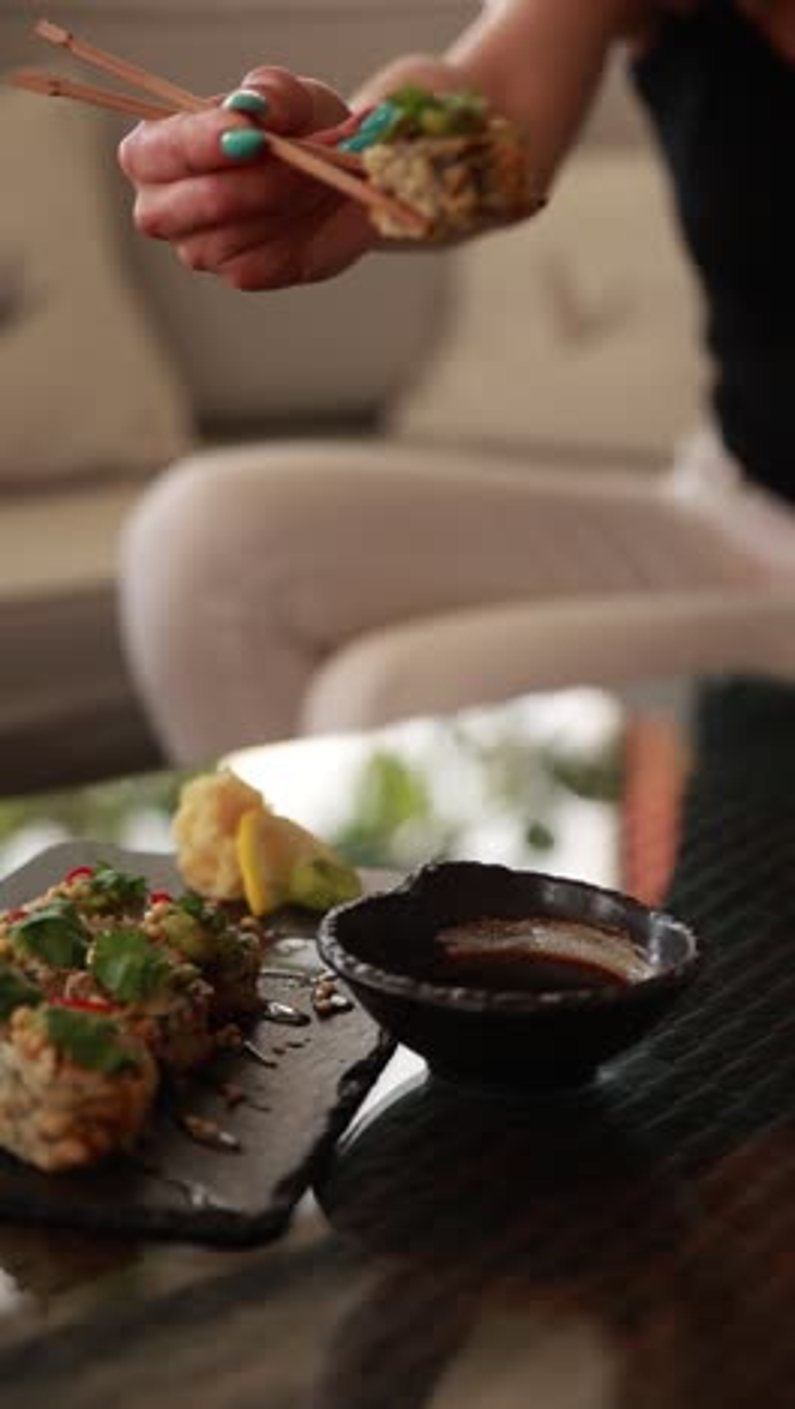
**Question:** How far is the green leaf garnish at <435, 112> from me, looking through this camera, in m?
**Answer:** 1.111m

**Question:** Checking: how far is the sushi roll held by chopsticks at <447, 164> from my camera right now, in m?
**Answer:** 1.106m

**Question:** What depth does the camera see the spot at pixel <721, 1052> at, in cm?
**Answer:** 118.3cm

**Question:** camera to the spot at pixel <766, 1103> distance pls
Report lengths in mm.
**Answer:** 1147mm

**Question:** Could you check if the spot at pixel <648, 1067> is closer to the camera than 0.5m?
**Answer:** no

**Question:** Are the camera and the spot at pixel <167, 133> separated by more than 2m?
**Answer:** no

